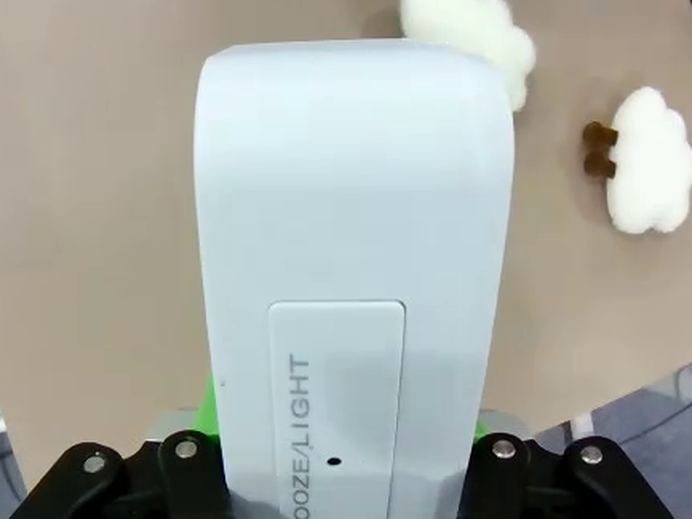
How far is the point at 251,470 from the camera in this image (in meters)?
0.096

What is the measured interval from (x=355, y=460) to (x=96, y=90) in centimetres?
32.1

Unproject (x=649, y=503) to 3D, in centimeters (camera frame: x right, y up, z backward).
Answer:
(5.4, -4.3, -8.7)

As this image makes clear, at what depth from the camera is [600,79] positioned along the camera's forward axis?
1.283 ft

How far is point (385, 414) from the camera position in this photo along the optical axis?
3.62 inches

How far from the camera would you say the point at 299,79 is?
7.6 centimetres

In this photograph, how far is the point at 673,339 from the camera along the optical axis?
1.312 feet

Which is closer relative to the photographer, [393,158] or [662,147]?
[393,158]

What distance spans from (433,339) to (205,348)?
28.1 cm

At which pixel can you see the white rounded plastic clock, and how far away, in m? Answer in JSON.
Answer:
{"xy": [349, 238], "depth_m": 0.079}

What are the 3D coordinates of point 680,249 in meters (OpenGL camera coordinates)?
(0.260, 0.005, -0.401)

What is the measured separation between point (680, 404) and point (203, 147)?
5.351 ft

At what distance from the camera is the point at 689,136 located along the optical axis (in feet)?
1.328

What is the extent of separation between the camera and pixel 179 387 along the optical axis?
0.343m

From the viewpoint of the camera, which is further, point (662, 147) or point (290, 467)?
point (662, 147)

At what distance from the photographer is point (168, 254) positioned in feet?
1.126

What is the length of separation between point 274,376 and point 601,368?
36.4cm

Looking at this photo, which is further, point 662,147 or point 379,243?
point 662,147
